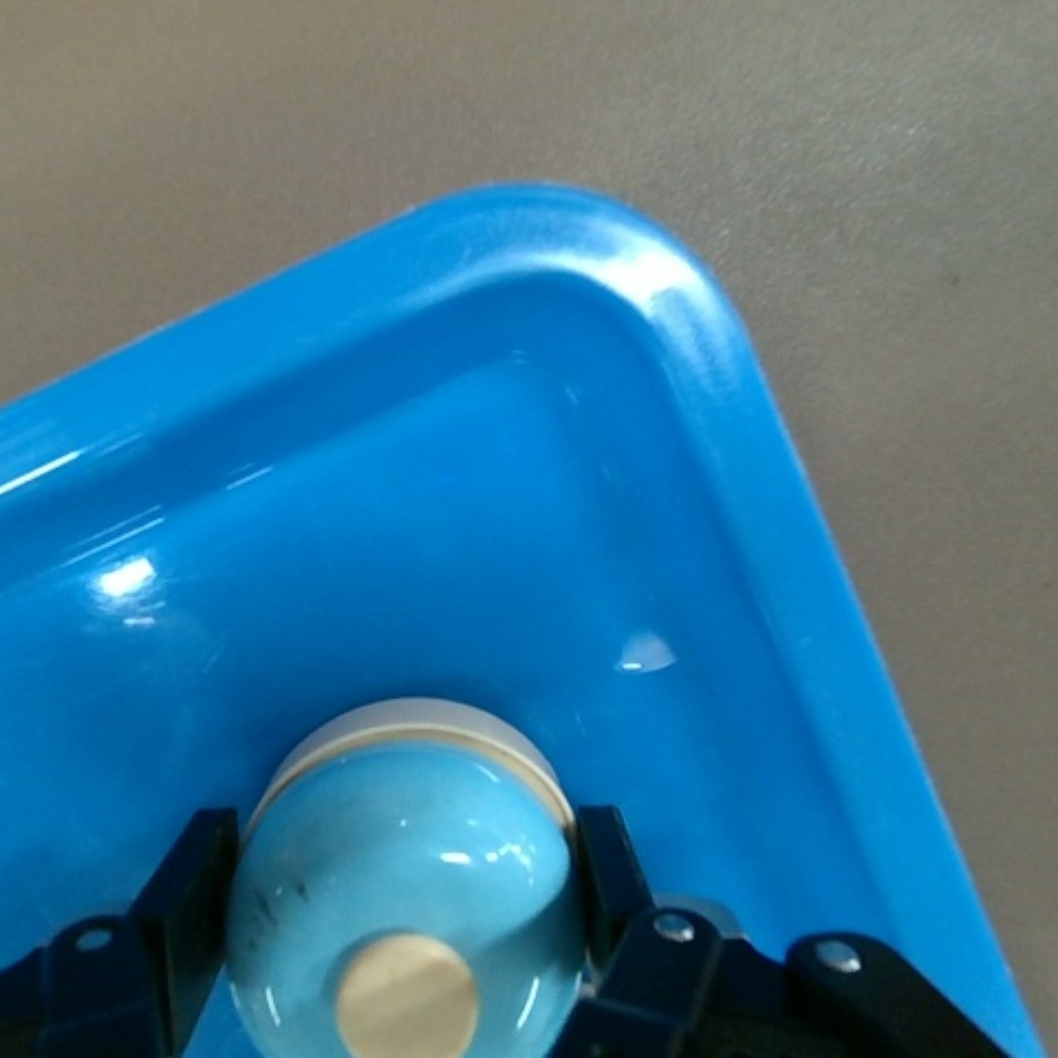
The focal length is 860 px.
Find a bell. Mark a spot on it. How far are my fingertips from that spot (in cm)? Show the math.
Where the fingertips would meet: at (405, 843), depth ≈ 16.4 cm
Bell: at (406, 893), depth ≈ 12.4 cm
Forward = object depth − fingertip depth = 12.4 − 16.4 = -4.0 cm
Right of the fingertips ≈ 0.3 cm
Down from the fingertips ≈ -0.7 cm
Total distance = √(forward² + right² + down²) = √((-4.0)² + 0.3² + (-0.7)²) = 4.1 cm
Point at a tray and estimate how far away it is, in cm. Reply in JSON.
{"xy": [719, 397], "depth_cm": 12.9}
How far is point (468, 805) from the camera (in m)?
0.13
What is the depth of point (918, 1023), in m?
0.09
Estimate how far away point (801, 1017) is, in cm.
10.0
